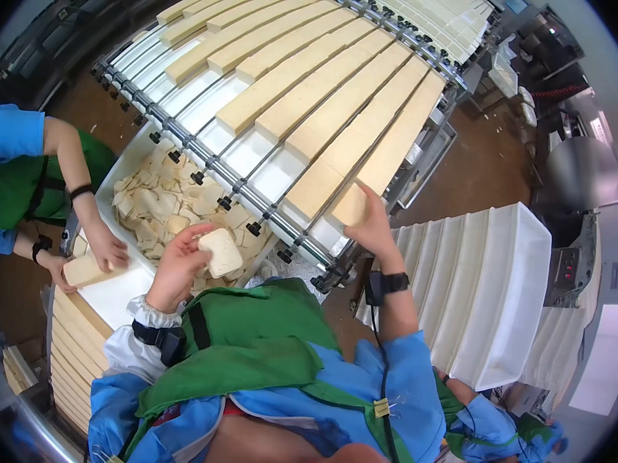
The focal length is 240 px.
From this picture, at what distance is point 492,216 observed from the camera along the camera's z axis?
2.263 ft

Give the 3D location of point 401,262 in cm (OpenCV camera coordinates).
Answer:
(18.6, 6.3, 44.8)

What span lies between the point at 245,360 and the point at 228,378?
3.5 cm

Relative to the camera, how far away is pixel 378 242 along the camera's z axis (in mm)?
458

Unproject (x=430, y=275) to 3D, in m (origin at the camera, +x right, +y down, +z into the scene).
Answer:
(0.559, 0.204, 0.983)

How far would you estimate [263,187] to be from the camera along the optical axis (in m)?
0.553

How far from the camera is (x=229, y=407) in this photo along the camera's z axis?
0.179 metres

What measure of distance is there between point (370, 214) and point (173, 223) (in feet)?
1.926

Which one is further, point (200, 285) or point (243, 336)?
point (200, 285)

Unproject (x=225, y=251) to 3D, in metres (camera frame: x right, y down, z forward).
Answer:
(-0.139, 0.033, 0.381)

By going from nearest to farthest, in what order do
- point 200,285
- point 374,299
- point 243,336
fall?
1. point 243,336
2. point 374,299
3. point 200,285

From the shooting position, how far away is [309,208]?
0.507 meters

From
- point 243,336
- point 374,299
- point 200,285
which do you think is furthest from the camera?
point 200,285

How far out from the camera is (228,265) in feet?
1.228

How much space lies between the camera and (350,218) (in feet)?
1.657

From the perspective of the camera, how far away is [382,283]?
0.444m

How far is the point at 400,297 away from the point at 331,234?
0.711 feet

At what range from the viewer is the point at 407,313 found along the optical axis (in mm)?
425

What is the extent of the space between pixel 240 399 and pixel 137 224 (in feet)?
2.379

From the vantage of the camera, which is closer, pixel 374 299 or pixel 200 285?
pixel 374 299

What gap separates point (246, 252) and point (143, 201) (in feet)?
1.325

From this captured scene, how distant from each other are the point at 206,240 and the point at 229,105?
356 millimetres
